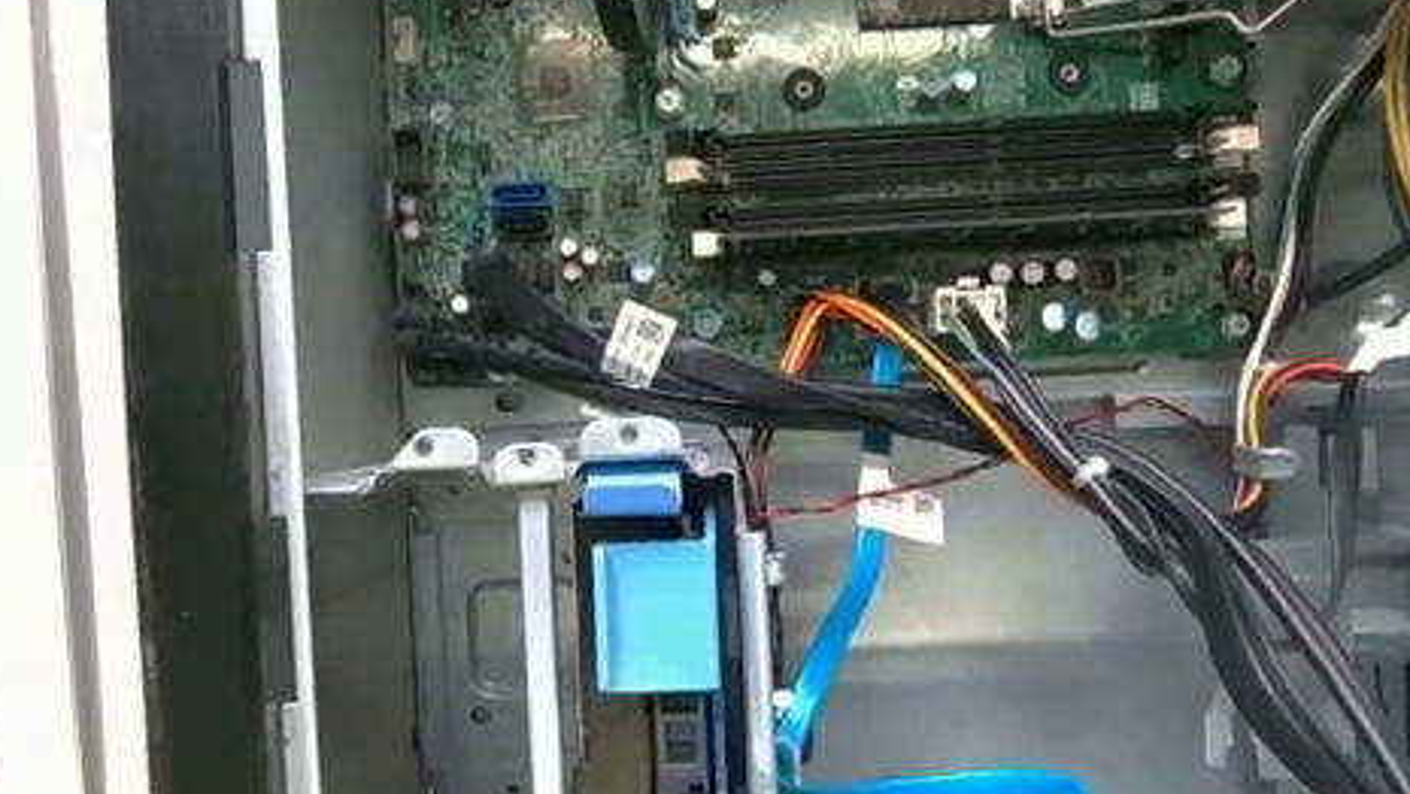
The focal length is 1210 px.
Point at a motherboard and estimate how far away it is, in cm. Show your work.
Location: (774, 7)
Edges: (389, 28), (1244, 28)
Size in the image = 1244 − 389 = 855 px
True size ≈ 24.2 cm
Depth = focal length × true size / size in the image = 1210 × 24.2 / 855 = 34.2 cm
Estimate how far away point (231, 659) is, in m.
0.197
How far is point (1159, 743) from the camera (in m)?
0.359
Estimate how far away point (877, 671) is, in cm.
36.4
